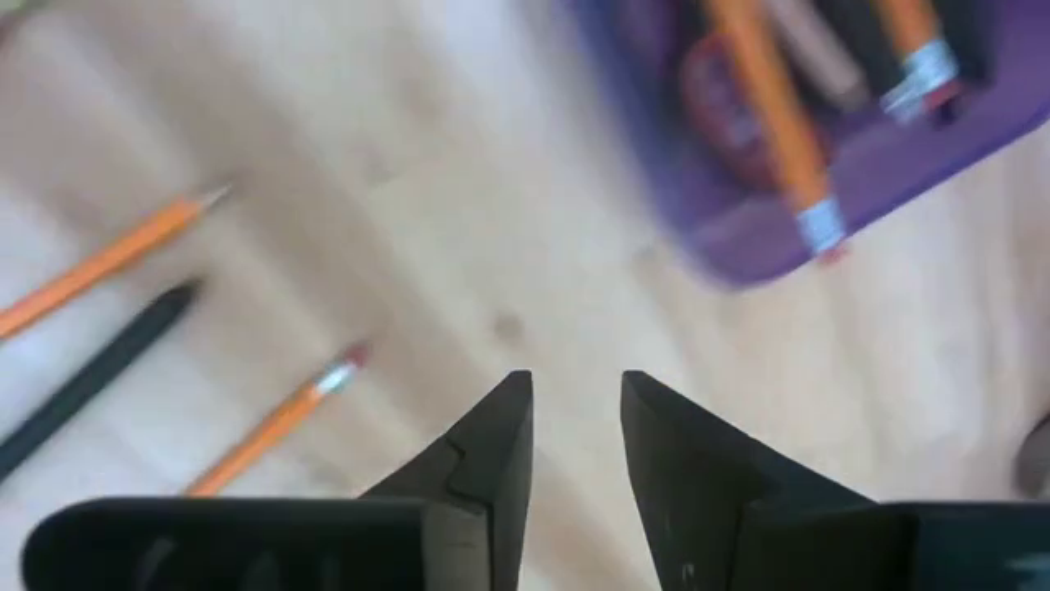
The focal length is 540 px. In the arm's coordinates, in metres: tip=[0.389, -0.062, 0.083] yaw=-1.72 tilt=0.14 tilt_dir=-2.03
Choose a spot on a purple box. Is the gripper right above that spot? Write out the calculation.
Purple box: pixel (730, 224)
Spot straight below the gripper: (523, 249)
Error right in the picture ≈ 0.072 m
Error up in the picture ≈ 0.010 m
Picture right, in the arm's axes = (cos(yaw), sin(yaw)) = (cos(-1.72), sin(-1.72)) = (-0.149, -0.989)
Picture up, in the arm's axes = (-sin(yaw), cos(yaw)) = (0.989, -0.149)
Move = error right × picture right + error up × picture up = 0.072 × (-0.149, -0.989) + 0.010 × (0.989, -0.149) = (-0.001, -0.073) m
Target = tip + move = (0.389, -0.062) + (-0.001, -0.073) = (0.388, -0.135) m
Distance to move = √((-0.001)² + (-0.073)²) = 0.073 m
Lined up (within 0.02 m)? 0.073 ≥ 0.02, so no
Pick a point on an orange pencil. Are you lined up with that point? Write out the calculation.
Orange pencil: pixel (166, 224)
Spot straight below the gripper: (523, 249)
Error right in the picture ≈ -0.114 m
Error up in the picture ≈ 0.014 m
Picture right, in the arm's axes = (cos(yaw), sin(yaw)) = (cos(-1.72), sin(-1.72)) = (-0.149, -0.989)
Picture up, in the arm's axes = (-sin(yaw), cos(yaw)) = (0.989, -0.149)
Move = error right × picture right + error up × picture up = -0.114 × (-0.149, -0.989) + 0.014 × (0.989, -0.149) = (0.031, 0.111) m
Target = tip + move = (0.389, -0.062) + (0.031, 0.111) = (0.420, 0.049) m
Distance to move = √(0.031² + 0.111²) = 0.115 m
Lined up (within 0.02 m)? 0.115 ≥ 0.02, so no
